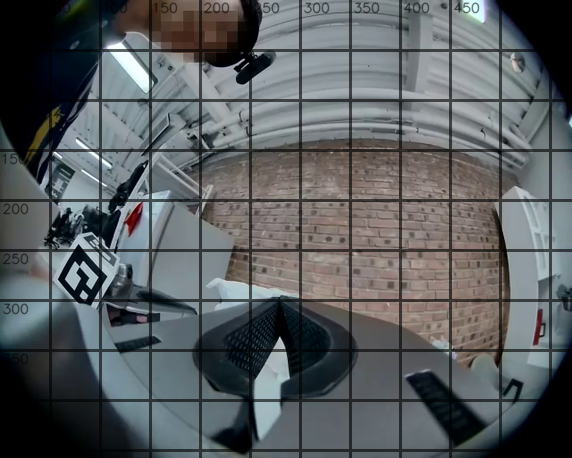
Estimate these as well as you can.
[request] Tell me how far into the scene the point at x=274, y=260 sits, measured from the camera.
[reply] 86.8 cm.
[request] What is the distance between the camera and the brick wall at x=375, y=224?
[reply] 76.5 cm.
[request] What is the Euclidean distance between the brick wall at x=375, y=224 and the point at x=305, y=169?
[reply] 70.6 cm.
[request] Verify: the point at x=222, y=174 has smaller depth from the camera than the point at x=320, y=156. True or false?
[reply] False.
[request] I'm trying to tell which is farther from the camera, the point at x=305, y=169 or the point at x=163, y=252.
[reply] The point at x=305, y=169.
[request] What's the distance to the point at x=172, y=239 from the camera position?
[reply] 49.3 cm.
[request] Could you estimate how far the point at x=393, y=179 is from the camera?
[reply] 83.6 cm.
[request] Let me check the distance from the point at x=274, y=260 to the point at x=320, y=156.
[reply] 95.5 cm.
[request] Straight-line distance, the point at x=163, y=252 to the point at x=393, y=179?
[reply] 146.3 cm.
